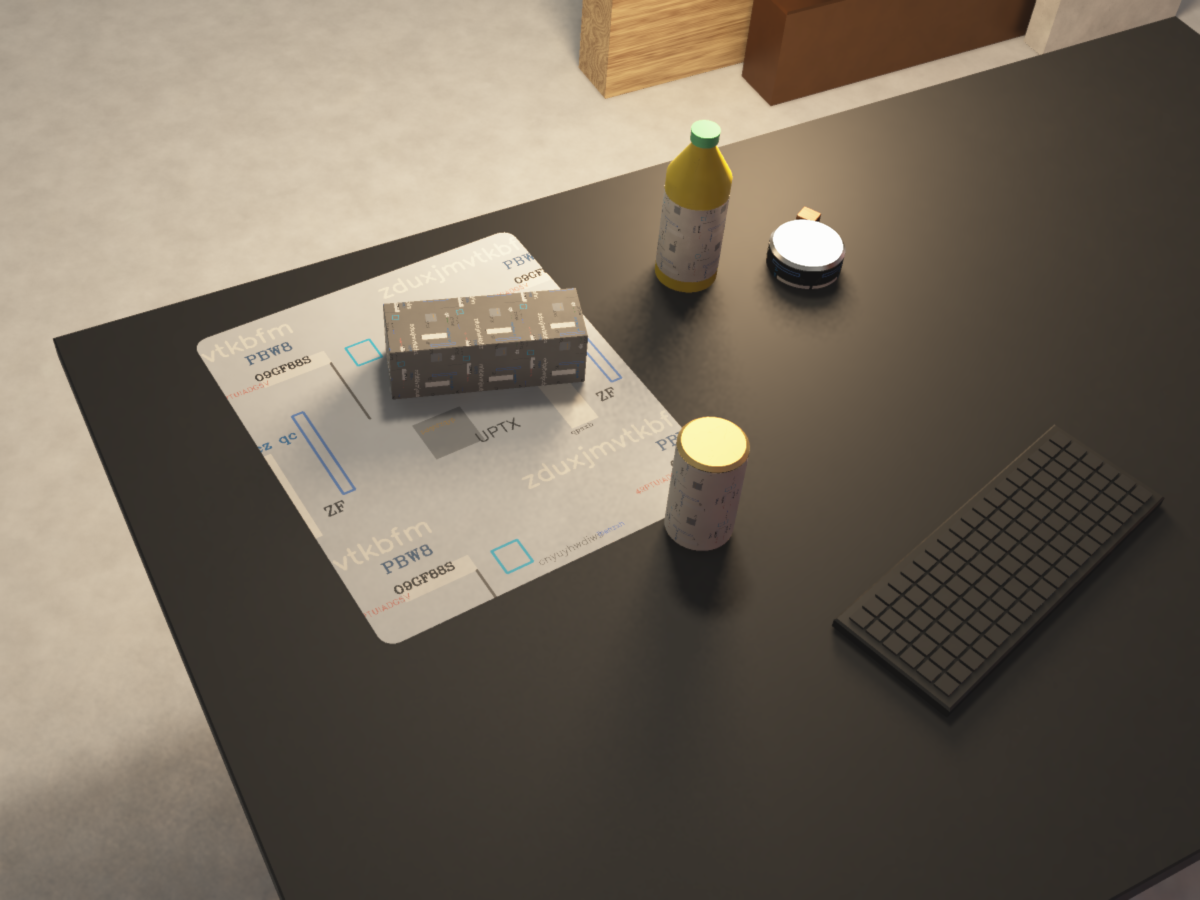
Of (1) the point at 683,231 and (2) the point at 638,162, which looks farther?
(2) the point at 638,162

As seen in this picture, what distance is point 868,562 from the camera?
1.400 metres

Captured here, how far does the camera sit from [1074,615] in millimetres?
1374

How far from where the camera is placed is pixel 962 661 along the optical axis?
1312 mm

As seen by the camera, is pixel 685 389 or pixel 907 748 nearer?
pixel 907 748

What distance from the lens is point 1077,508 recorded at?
56.61 inches

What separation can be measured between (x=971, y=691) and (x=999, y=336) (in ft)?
1.549

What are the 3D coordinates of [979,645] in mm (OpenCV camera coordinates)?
(338, 174, 1324)

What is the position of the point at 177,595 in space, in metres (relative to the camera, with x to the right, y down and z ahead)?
(-0.377, 0.130, 1.326)

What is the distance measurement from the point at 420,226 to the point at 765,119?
72.9 centimetres

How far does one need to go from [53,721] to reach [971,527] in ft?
3.927

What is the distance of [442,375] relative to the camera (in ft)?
4.869

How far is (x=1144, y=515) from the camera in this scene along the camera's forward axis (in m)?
1.442

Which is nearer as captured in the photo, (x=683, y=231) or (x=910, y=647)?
(x=910, y=647)

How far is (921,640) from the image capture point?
1324mm

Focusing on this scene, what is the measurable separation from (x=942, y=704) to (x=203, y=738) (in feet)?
3.370

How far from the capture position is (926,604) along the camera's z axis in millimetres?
1350
